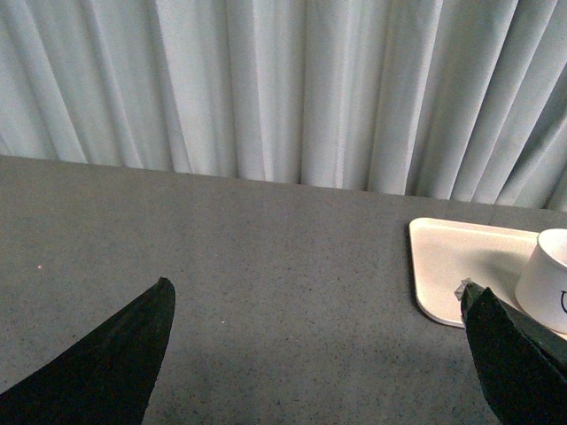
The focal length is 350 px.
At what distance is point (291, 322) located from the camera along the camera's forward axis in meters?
0.40

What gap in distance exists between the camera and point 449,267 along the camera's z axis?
1.603ft

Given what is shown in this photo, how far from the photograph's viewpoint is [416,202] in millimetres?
668

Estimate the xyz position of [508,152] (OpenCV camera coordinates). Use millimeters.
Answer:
(382, -110, 593)

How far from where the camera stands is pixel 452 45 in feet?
1.79

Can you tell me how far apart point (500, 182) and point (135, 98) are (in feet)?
2.28

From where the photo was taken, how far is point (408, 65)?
541mm

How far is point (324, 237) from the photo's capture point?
55.2cm

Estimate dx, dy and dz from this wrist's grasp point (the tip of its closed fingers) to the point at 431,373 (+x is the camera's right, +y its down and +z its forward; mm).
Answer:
(136, 131, 243)

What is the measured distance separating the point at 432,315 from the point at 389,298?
5.3cm

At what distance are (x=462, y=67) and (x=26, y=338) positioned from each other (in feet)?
2.24

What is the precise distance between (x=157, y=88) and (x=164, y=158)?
0.15 metres

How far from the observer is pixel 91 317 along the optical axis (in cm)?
39.7

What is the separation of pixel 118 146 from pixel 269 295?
51.9cm

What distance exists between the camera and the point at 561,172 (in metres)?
0.62

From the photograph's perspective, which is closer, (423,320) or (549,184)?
(423,320)

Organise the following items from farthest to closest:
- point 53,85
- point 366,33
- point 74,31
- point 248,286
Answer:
point 53,85 > point 74,31 > point 366,33 > point 248,286

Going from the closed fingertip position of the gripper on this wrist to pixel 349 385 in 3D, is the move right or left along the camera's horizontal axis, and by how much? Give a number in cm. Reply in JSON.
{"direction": "right", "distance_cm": 5.4}

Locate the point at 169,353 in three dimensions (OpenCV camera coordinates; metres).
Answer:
(-0.115, 0.138, 0.358)

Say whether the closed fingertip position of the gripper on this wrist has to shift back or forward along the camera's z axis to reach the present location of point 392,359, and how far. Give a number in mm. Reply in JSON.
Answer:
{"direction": "forward", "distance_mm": 256}

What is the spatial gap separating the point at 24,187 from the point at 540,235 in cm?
85.2

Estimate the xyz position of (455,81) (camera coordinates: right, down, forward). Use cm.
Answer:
(27.7, -22.0, 56.4)

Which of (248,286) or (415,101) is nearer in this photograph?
(248,286)

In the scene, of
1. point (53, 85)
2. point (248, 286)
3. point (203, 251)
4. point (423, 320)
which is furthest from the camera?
point (53, 85)

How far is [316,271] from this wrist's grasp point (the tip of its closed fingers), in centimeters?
38.2

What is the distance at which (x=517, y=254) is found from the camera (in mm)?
518

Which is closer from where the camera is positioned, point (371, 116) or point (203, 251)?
point (203, 251)
